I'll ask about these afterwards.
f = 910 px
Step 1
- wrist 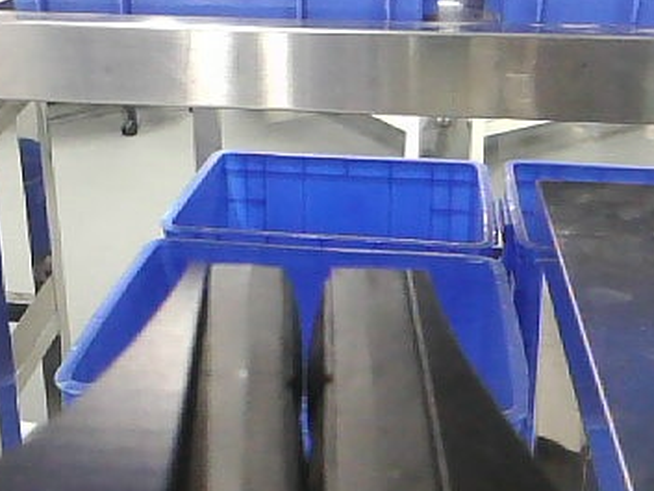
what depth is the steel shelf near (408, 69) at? 61.0 cm
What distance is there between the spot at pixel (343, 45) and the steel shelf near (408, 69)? 4.6 cm
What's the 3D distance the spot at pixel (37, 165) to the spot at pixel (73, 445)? 135.5 cm
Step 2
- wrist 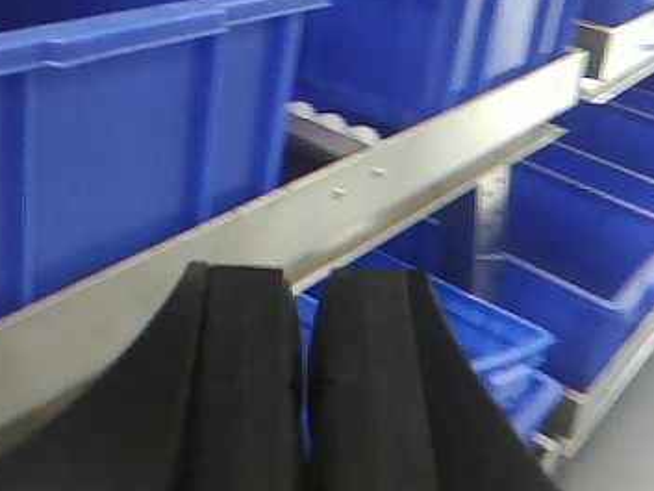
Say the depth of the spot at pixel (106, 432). 8.7 cm
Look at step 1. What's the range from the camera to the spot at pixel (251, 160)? 137.8 cm
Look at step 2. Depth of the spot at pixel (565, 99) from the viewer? 102.3 cm
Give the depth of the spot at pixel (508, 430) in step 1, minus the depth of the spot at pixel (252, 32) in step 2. -47.8 cm
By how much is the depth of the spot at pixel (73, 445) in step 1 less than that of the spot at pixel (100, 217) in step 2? 45.7 cm
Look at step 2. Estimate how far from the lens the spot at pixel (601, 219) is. 157.2 cm
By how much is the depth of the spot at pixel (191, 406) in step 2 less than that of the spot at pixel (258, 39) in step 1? 51.7 cm
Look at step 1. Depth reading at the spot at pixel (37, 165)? 136.3 cm
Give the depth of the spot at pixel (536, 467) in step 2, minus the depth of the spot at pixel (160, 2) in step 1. -57.2 cm
